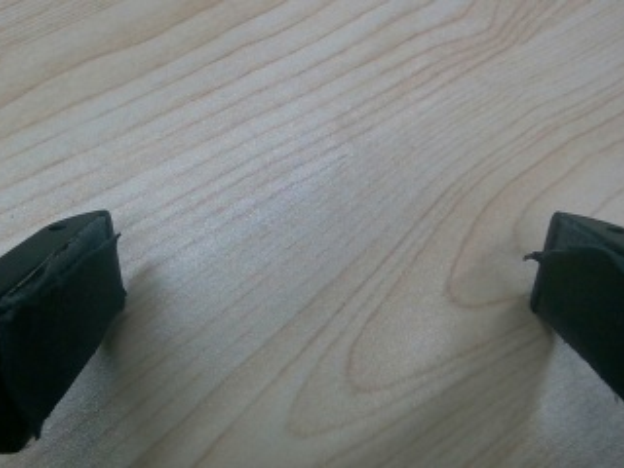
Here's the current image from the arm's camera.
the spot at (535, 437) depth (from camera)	109mm.
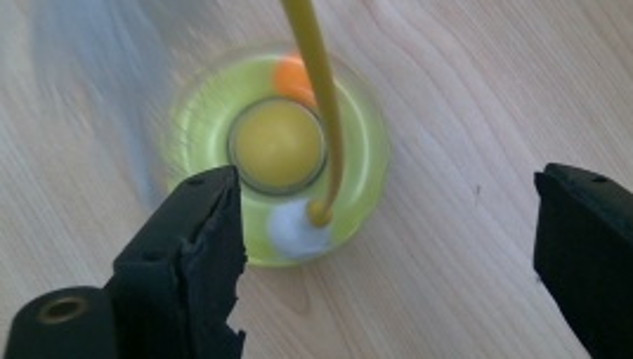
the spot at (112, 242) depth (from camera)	235mm.
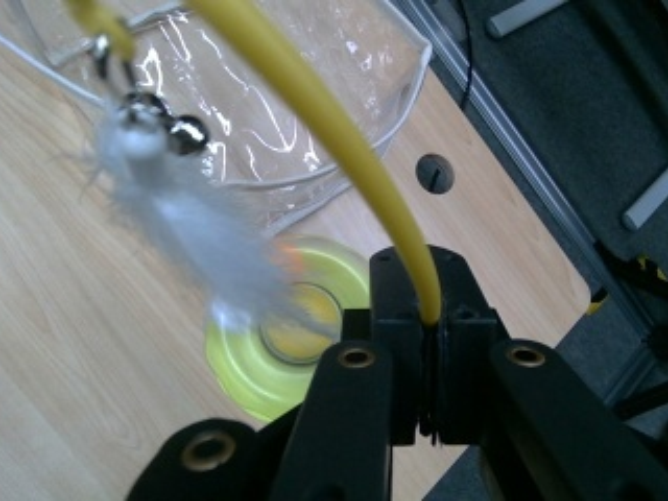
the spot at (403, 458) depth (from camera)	447mm.
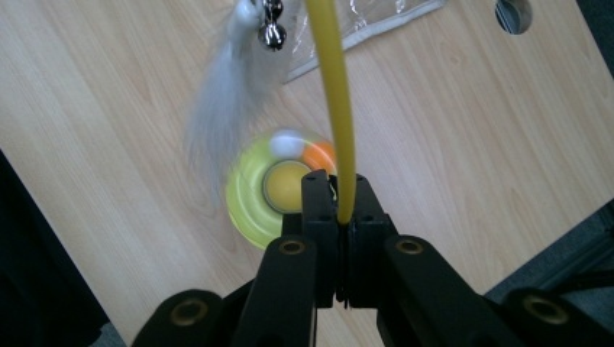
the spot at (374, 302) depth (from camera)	81mm.
